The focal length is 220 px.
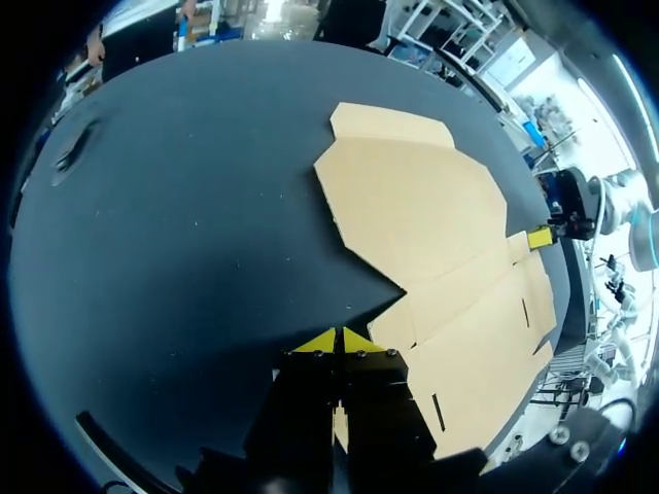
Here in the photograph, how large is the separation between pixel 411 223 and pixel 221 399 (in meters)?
0.183

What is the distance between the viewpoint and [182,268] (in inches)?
4.12

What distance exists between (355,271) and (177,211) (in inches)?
5.02

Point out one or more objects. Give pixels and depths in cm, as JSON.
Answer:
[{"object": "box", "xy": [431, 206], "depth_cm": 18.5}]

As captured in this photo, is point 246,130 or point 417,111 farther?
point 417,111

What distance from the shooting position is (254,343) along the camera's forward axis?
10.8 cm

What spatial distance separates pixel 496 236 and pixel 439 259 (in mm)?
124

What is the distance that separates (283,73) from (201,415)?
33.5 cm

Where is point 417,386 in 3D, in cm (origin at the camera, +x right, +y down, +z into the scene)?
(5.7, 9.6, 13.0)

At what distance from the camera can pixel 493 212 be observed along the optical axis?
228mm

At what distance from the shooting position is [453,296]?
0.538 feet

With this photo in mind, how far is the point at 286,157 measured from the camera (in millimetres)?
152

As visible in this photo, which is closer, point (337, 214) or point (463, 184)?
point (337, 214)

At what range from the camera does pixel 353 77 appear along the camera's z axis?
0.759ft

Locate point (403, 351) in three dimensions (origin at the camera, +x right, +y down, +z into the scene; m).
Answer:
(0.043, 0.065, 0.131)

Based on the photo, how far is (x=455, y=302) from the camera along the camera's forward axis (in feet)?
0.535

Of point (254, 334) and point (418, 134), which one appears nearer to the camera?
point (254, 334)

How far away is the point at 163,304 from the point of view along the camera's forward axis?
94mm
